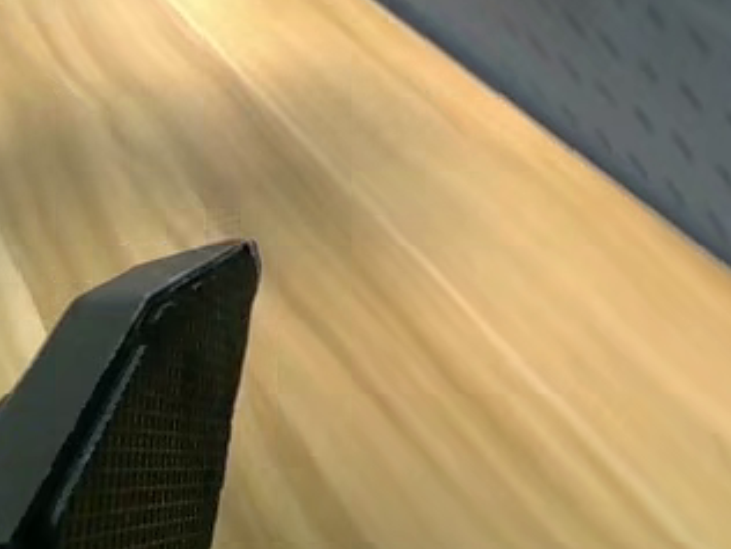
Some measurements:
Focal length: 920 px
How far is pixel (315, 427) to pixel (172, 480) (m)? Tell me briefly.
Close to 0.240 metres.
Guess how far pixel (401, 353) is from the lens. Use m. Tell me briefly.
Pixel (401, 353) sits about 0.339 metres away.
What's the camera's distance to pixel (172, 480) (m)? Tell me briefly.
Close to 0.081 metres.
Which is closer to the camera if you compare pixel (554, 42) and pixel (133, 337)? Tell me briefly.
Should be pixel (133, 337).
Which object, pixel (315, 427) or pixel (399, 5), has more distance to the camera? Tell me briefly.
Pixel (399, 5) is the more distant one.
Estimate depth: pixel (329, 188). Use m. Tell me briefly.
It's 0.416 metres away.
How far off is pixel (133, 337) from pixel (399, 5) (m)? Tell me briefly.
It's about 0.492 metres.
